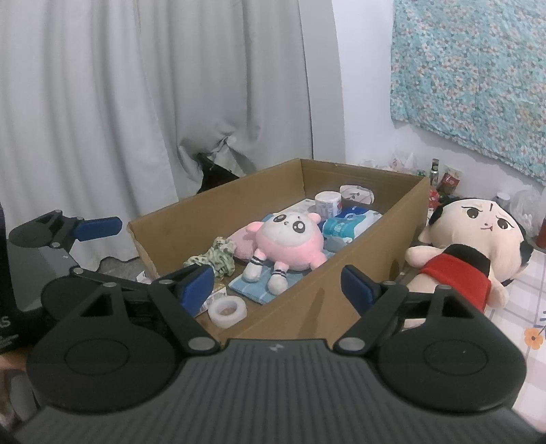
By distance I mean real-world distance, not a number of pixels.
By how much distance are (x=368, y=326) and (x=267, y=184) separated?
1.435ft

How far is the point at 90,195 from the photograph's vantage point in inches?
38.84

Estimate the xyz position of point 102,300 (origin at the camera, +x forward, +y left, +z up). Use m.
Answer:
(0.067, 0.057, -0.028)

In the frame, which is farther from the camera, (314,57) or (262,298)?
(314,57)

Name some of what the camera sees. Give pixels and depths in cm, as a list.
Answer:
- green scrunchie (217, 256): 37.0 cm
- tissue roll (328, 203): 44.9 cm
- open cardboard box (375, 239): 23.8 cm
- tape roll (228, 306): 31.0 cm

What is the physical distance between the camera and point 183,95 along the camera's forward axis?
3.780ft

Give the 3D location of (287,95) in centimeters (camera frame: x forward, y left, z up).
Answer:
(143.7, -8.6, 74.9)

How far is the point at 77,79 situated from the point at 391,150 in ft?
6.28

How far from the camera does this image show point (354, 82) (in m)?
1.35

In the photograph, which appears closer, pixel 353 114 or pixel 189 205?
pixel 189 205

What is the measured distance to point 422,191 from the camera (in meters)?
0.32

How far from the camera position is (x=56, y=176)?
0.86 metres

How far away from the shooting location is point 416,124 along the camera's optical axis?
1.47 m

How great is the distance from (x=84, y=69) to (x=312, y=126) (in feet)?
4.49

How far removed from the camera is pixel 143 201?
113.7 centimetres

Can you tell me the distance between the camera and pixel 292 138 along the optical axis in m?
1.53

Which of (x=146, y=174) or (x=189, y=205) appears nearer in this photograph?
(x=189, y=205)

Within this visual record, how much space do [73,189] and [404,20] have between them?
2.26 m
